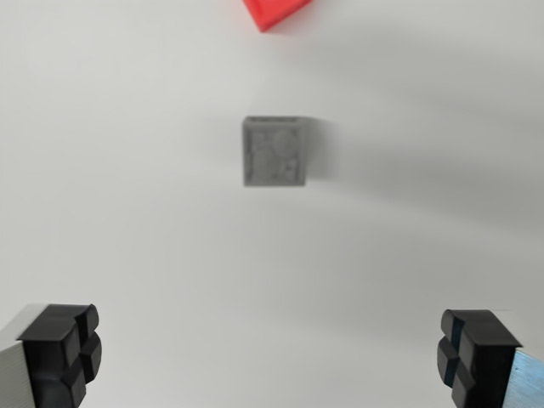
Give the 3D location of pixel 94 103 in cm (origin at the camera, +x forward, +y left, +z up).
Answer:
(39.8, 16.9, 9.4)

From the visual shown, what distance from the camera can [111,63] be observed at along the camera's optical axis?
38.8 cm

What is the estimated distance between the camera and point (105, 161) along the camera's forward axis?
41.3cm

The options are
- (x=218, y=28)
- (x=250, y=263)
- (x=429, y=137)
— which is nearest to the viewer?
(x=218, y=28)

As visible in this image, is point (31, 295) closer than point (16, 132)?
No

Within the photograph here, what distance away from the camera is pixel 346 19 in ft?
1.237

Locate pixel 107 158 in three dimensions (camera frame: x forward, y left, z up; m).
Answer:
(0.412, 0.163, 0.045)

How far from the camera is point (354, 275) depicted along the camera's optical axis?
444 millimetres

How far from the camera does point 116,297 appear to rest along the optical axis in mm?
452

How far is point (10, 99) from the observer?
1.303ft

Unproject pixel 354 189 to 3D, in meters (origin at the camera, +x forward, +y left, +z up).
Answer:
(0.419, -0.074, 0.016)

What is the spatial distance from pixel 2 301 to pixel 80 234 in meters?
0.116

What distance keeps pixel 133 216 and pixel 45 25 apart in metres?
0.186

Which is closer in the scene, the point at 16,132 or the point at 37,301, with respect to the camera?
the point at 16,132

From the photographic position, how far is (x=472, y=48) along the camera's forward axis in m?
0.383

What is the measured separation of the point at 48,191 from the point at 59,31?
14.8 centimetres

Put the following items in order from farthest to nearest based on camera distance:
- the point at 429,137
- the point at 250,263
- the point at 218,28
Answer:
the point at 250,263 > the point at 429,137 > the point at 218,28

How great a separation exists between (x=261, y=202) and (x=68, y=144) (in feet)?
0.623

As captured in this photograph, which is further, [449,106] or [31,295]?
[31,295]

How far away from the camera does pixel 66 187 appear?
0.420m

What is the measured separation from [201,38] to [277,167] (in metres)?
0.135

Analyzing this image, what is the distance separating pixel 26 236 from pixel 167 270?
14.3 centimetres

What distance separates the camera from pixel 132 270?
17.48 inches
